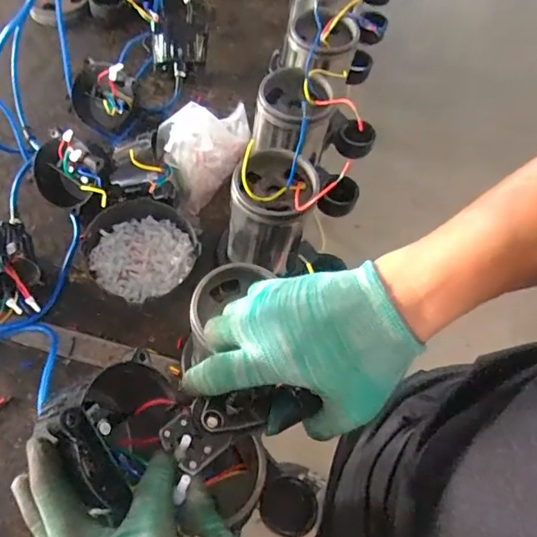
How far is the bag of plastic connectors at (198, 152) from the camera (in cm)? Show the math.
Opposite edges: (193, 101), (193, 216)
Real size: about 16.3 cm
Apparent size = 216 - 101 = 115 px
Focal length: about 470 px
Distance = focal length * real size / apparent size = 470 * 16.3 / 115 = 66.6 cm
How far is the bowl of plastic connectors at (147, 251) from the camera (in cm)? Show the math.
Opposite edges: (82, 249), (199, 249)
Real size: about 15.7 cm
Apparent size = 199 - 82 = 117 px
Distance = focal length * real size / apparent size = 470 * 15.7 / 117 = 63.1 cm
